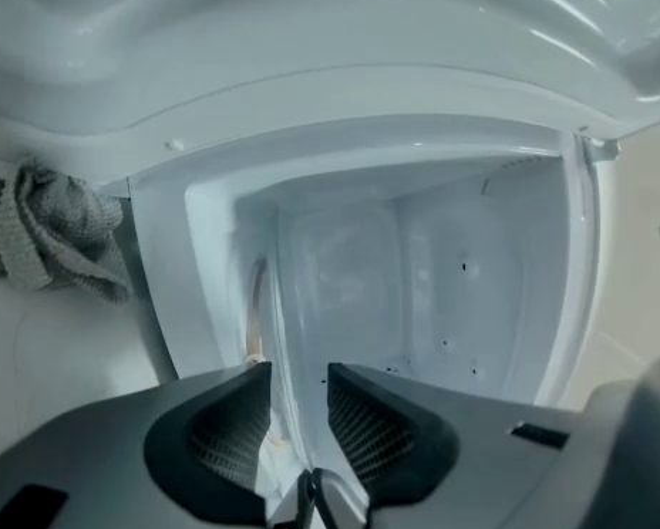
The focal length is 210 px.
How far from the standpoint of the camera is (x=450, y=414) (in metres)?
0.052

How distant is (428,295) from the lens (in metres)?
0.271

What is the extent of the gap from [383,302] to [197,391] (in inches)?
11.35

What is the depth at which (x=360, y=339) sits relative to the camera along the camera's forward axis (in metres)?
0.324

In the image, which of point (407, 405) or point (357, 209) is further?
point (357, 209)

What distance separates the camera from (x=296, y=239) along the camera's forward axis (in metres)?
0.282

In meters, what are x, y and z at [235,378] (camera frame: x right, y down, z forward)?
(-0.036, 0.046, 0.074)

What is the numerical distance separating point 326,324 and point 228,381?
0.249 meters

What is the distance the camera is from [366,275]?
0.309 m

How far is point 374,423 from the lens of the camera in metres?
0.065

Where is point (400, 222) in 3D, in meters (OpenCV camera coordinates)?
(0.099, -0.058, 0.295)

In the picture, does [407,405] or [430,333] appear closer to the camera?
[407,405]

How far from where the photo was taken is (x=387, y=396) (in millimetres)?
66

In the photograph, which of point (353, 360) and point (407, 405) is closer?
point (407, 405)

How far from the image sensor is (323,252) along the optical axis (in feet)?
0.967

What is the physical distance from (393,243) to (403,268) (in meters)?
0.038

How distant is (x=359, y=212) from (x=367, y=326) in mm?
169
